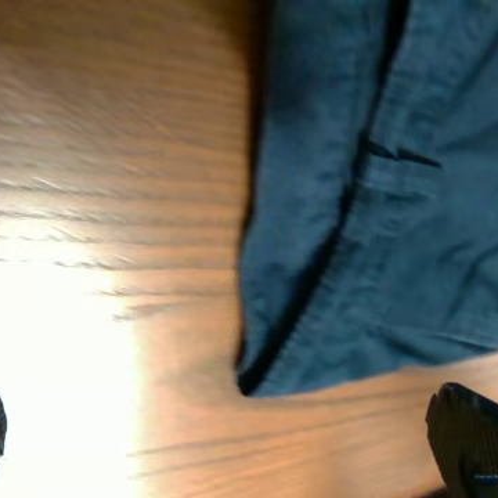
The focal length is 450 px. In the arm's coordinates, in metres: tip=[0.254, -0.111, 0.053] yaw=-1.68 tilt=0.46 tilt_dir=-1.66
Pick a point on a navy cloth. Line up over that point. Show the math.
Navy cloth: at (453, 234)
Spot straight below the gripper: (125, 272)
Gap right in the image ~ 0.156 m
Gap up in the image ~ -0.012 m, ignoring height (the point only appears above the landing spot because of the viewpoint)
Image right, in the arm's axes = (cos(yaw), sin(yaw)) = (cos(-1.68), sin(-1.68)) = (-0.109, -0.994)
Image up, in the arm's axes = (-sin(yaw), cos(yaw)) = (0.994, -0.109)
Move = gap right * image right + gap up * image up = 0.156 * (-0.109, -0.994) + (-0.012) * (0.994, -0.109) = (-0.029, -0.154) m
Target = tip + move = (0.254, -0.111) + (-0.029, -0.154) = (0.225, -0.265) m
Length of the move = sqrt((-0.029)**2 + (-0.154)**2) = 0.157 m
Lined up before the move (within 0.02 m)? 0.157 >= 0.02, so no
